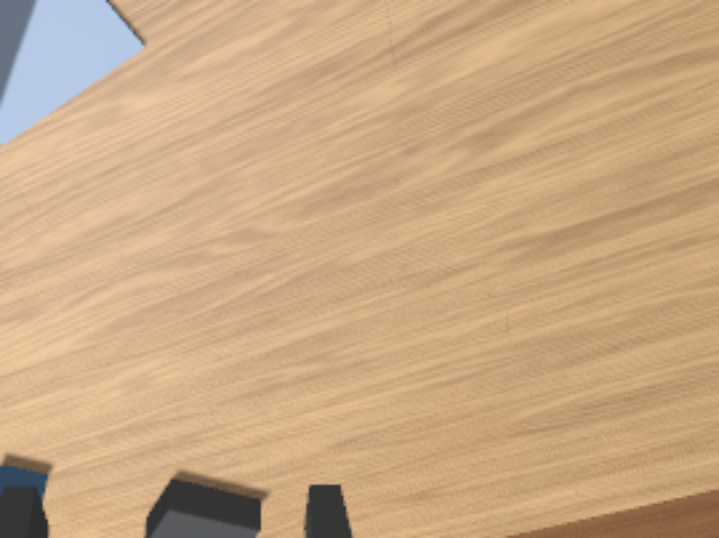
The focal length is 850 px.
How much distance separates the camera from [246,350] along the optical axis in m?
0.53

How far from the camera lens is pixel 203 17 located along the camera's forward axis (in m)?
0.38

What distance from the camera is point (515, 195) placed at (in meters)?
0.46

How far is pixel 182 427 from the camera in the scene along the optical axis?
1.884ft

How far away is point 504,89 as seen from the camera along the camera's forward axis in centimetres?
41.7

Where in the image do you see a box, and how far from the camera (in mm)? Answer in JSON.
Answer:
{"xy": [203, 523], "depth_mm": 609}

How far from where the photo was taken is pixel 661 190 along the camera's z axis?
46.7cm

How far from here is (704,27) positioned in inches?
16.00
